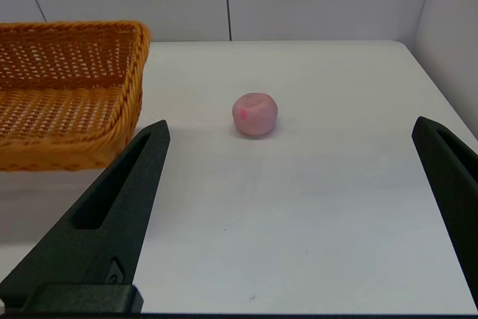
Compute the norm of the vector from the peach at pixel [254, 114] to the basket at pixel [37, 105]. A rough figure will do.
0.28 meters.
